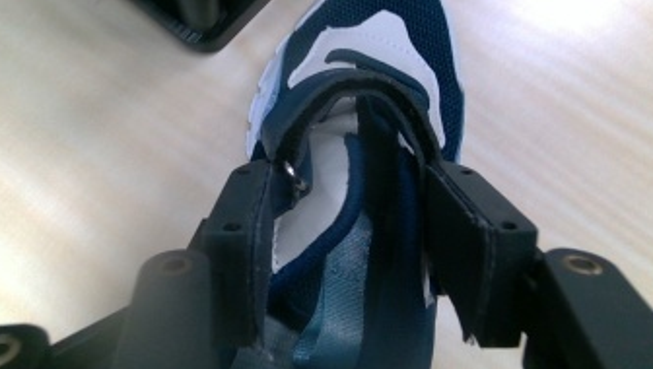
Depth reading at point (x=45, y=274)? (in centimeters) Answer in a sentence.
Answer: That's 16.7 cm.
Would you say point (x=502, y=305) lies more than 3 cm from where the camera is? Answer yes or no.
Answer: Yes
Distance of point (x=6, y=101) relative to point (x=523, y=47)? (in centimeters) Tell me briefly.
Answer: 25.3 cm or so.
Which of these two is further from the camera: point (x=527, y=294), point (x=620, y=226)? Tell me briefly.
Answer: point (x=620, y=226)
Tell me the distance from the camera to point (x=6, y=101). (in centimeters) Tell me briefly.
Answer: About 17.7 cm.
